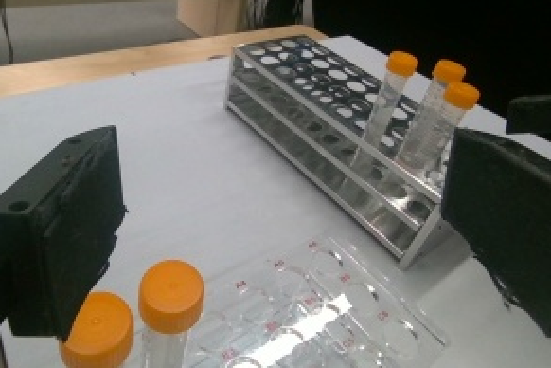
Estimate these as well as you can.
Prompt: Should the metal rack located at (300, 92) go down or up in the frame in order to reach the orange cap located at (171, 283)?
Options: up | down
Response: down

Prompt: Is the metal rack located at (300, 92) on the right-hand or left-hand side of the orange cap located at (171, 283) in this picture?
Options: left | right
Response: right

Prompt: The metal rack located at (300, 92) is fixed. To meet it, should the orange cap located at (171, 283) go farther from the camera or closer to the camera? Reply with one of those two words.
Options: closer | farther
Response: farther

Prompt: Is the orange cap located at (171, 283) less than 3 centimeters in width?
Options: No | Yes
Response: Yes

